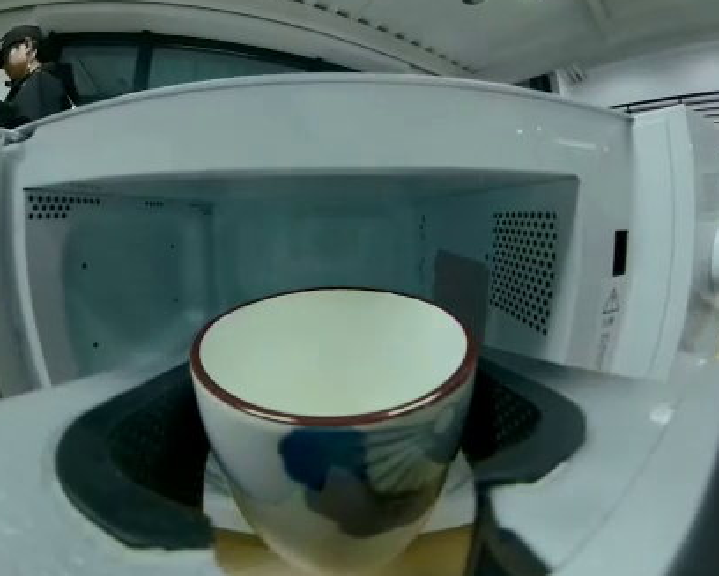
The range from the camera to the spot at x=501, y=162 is 86 mm.
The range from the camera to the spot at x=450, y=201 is 233 mm.
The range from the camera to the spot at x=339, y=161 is 82 mm.
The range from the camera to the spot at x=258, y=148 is 77 mm.
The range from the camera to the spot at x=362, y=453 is 86 mm.
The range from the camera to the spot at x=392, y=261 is 353 mm.
